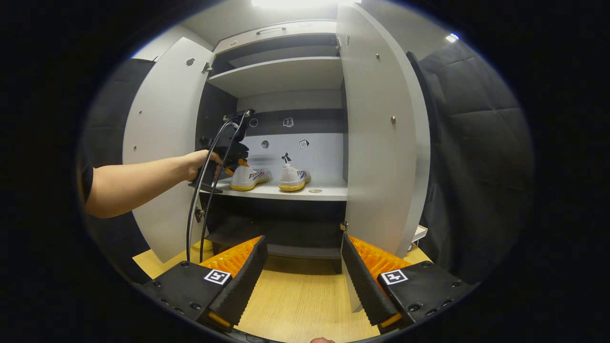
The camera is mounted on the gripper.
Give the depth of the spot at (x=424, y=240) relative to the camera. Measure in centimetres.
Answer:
75.2
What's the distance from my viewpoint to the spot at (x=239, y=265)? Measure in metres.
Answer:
0.085
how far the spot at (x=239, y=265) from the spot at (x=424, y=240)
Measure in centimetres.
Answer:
120.6
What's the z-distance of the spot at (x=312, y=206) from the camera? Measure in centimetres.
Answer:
61.9
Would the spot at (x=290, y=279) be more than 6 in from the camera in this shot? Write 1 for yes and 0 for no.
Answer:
1
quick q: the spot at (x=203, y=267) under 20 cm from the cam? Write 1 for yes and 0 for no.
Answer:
1
